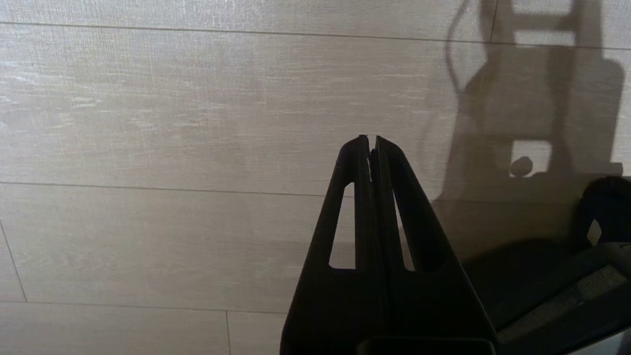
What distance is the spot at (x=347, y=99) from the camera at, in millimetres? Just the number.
467

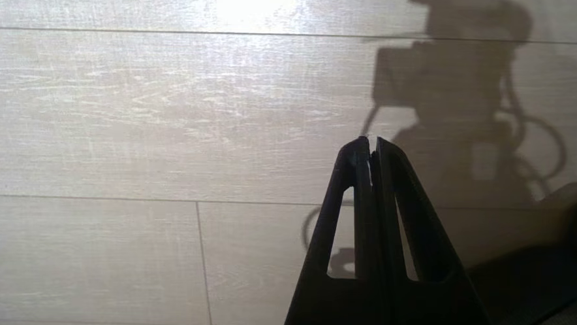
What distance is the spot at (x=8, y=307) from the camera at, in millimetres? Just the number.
636

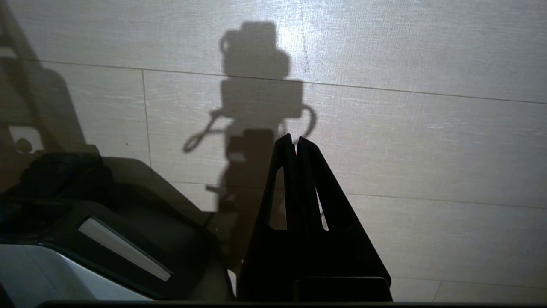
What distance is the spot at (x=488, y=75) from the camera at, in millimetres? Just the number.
438

